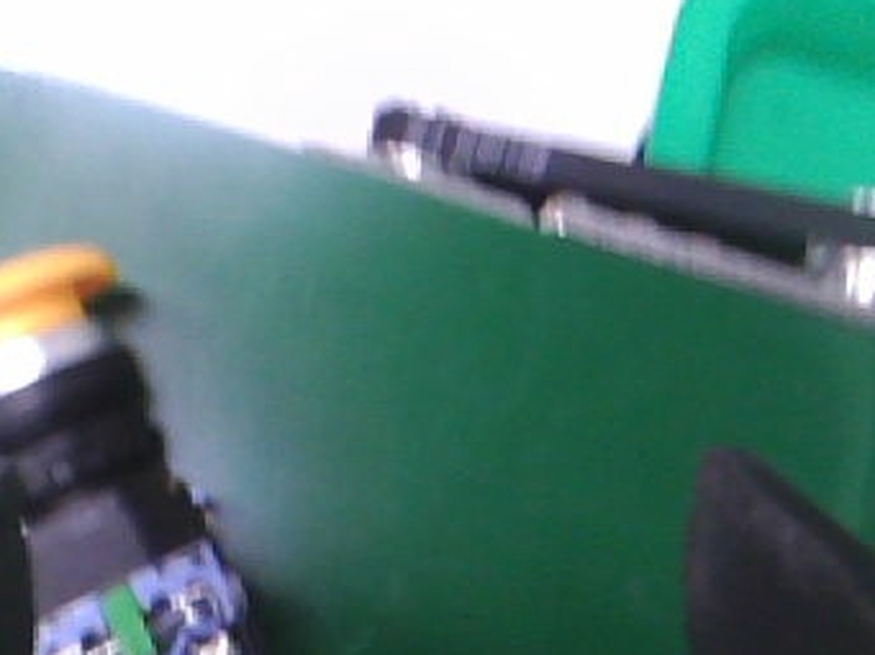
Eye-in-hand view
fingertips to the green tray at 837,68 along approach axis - 22.8 centimeters.
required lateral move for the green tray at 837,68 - Right.
